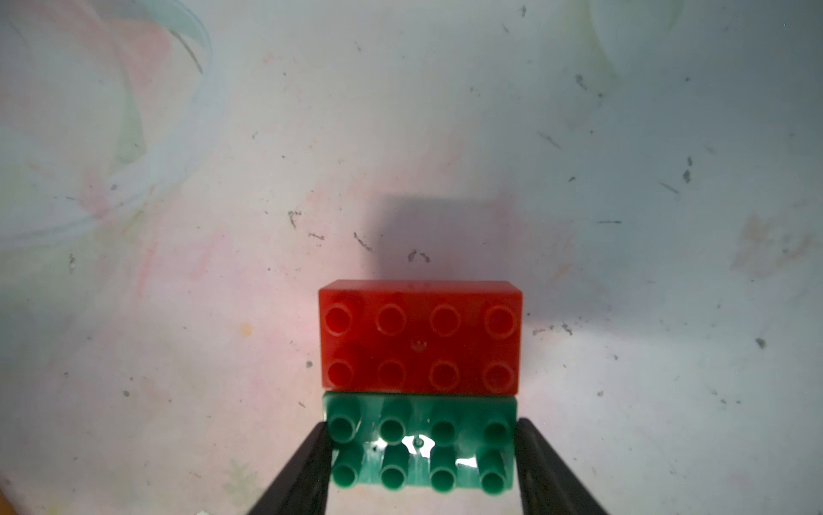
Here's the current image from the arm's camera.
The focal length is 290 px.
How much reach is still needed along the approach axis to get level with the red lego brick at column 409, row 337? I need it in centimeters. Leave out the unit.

0.5

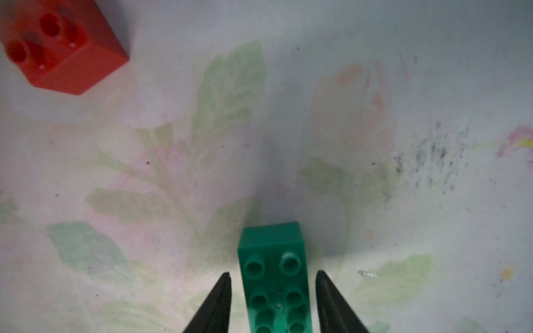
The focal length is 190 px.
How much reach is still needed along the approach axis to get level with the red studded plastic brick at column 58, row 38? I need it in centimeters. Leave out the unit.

2.1

